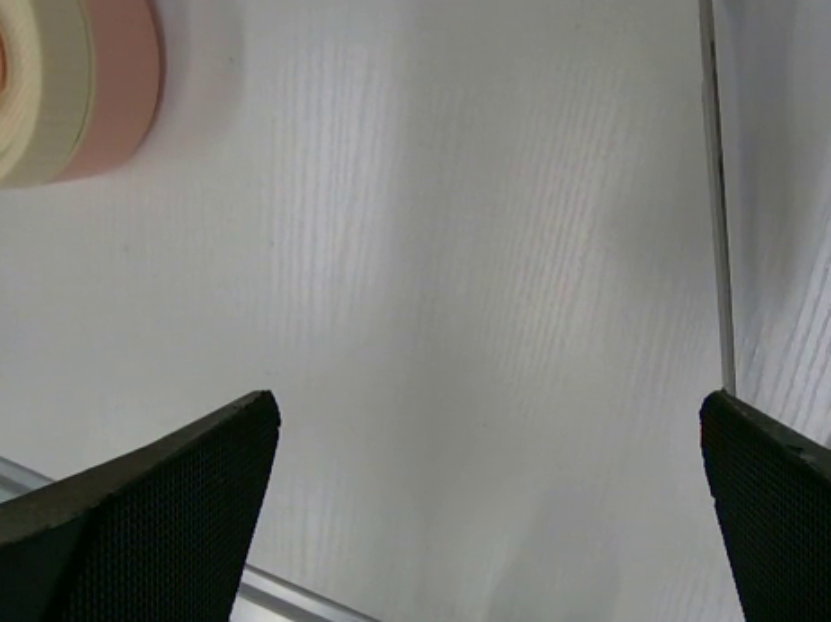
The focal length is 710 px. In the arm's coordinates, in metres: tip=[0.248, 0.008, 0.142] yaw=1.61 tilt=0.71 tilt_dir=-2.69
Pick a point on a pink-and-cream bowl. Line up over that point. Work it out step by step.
Pink-and-cream bowl: pixel (44, 60)
Spot straight below the gripper: (600, 286)
Gap right in the image ≈ -0.200 m
Gap up in the image ≈ 0.083 m
Image right, in the arm's axes = (cos(yaw), sin(yaw)) = (cos(1.61), sin(1.61)) = (-0.039, 0.999)
Image up, in the arm's axes = (-sin(yaw), cos(yaw)) = (-0.999, -0.039)
Move = gap right × image right + gap up × image up = -0.200 × (-0.039, 0.999) + 0.083 × (-0.999, -0.039) = (-0.075, -0.203) m
Target = tip + move = (0.248, 0.008) + (-0.075, -0.203) = (0.173, -0.195) m
Distance to move = √((-0.075)² + (-0.203)²) = 0.216 m
Lined up to begin with (within 0.02 m)? 0.216 ≥ 0.02, so no
